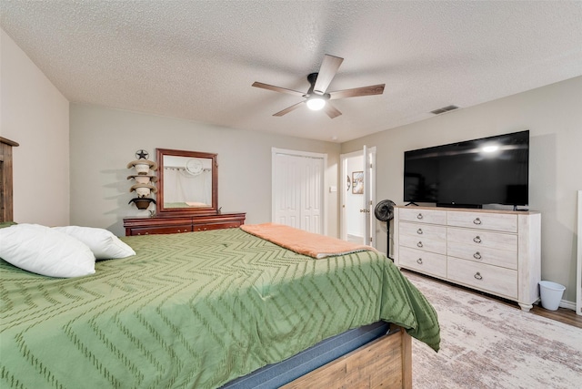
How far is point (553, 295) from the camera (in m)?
2.39
